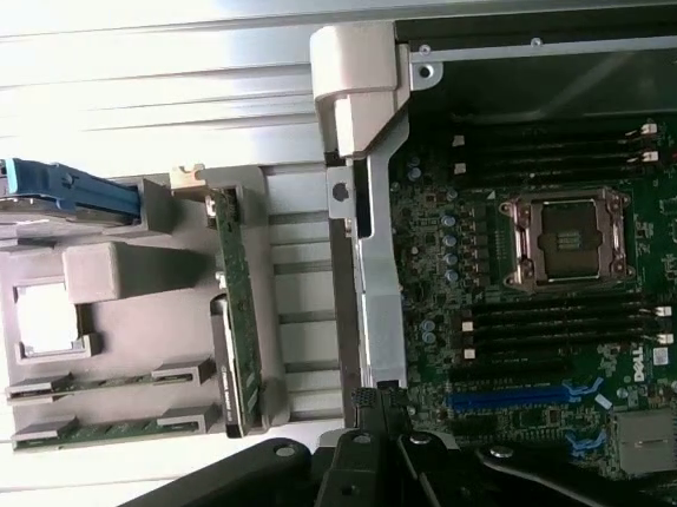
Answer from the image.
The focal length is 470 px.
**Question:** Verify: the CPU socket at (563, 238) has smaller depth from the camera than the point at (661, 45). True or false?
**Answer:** False

